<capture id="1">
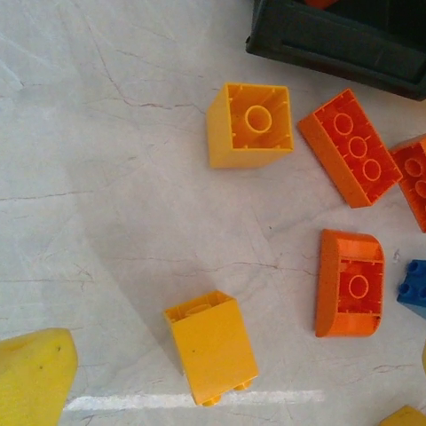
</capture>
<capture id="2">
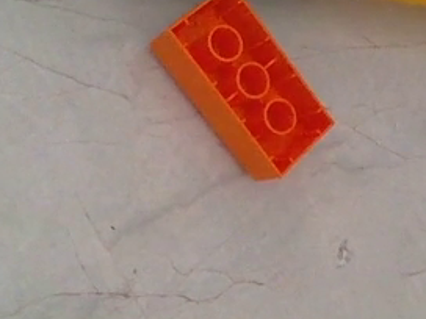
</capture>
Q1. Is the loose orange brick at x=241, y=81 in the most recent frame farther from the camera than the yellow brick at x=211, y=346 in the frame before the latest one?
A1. Yep.

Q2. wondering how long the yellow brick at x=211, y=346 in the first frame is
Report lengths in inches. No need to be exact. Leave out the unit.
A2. 2

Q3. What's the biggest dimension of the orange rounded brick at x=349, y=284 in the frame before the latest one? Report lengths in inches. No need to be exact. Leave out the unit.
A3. 2

